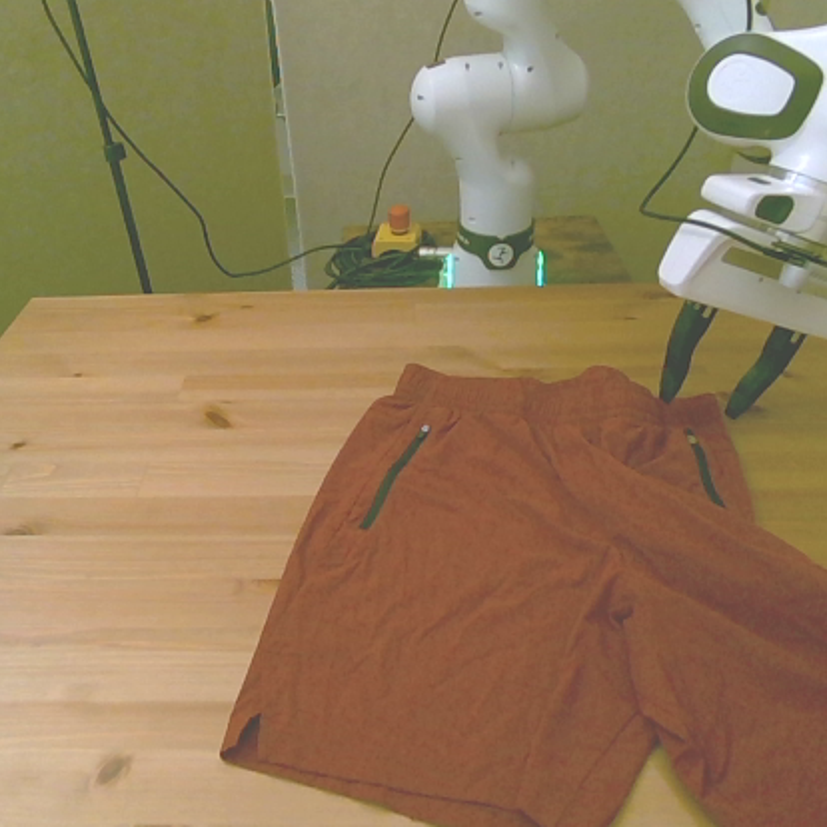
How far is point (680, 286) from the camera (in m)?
0.658
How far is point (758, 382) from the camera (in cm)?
73.1
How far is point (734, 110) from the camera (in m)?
0.652
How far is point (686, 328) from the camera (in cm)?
69.2
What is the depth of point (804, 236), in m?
0.638
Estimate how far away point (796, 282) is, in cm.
68.1
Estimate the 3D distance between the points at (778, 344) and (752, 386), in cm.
4.6
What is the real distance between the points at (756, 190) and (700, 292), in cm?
9.2
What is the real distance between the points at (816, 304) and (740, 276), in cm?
9.0
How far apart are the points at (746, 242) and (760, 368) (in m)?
0.143
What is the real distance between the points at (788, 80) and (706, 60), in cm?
7.3
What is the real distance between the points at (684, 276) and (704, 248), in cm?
2.7
